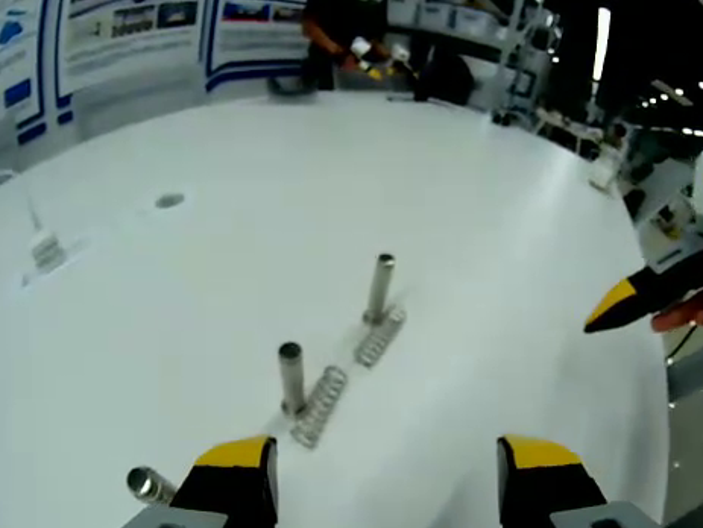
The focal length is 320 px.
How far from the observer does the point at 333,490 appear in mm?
138

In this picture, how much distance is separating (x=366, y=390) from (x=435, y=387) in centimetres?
4.7

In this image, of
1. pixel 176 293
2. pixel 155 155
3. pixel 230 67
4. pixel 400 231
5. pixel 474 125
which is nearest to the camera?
pixel 176 293

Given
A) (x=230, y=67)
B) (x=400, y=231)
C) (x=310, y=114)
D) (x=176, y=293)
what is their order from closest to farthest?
(x=176, y=293) < (x=400, y=231) < (x=310, y=114) < (x=230, y=67)

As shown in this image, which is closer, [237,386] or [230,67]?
[237,386]

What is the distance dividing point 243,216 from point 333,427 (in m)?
0.248

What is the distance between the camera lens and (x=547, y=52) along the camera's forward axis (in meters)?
2.274

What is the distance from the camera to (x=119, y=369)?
172 mm

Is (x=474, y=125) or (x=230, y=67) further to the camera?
(x=230, y=67)

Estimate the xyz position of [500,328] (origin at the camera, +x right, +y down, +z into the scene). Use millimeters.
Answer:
(126, 54, 249)

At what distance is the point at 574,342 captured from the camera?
243mm

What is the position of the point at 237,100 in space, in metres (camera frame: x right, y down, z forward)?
(-0.374, -0.528, 0.901)

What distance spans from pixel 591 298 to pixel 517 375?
0.189 m

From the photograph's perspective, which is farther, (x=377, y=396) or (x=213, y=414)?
(x=377, y=396)

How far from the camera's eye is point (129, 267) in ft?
0.826

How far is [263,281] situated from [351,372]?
109 mm

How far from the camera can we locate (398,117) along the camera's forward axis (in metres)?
0.886

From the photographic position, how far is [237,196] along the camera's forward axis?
373 millimetres

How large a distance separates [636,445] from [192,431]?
0.330 m

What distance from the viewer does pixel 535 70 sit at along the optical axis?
94.14 inches

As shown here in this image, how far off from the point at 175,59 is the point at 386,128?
5.460ft

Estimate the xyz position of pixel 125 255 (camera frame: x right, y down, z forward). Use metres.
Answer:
(-0.226, -0.013, 0.264)

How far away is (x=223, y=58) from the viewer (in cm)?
172.0
